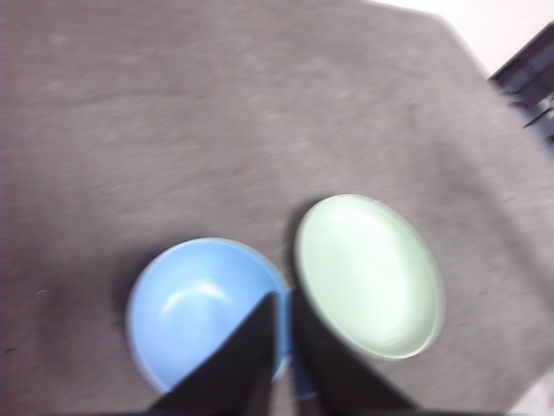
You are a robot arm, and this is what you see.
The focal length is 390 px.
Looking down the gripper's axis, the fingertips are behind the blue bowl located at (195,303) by 206 mm.
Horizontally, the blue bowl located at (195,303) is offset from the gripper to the left.
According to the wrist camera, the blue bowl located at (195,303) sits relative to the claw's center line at 139 mm down.
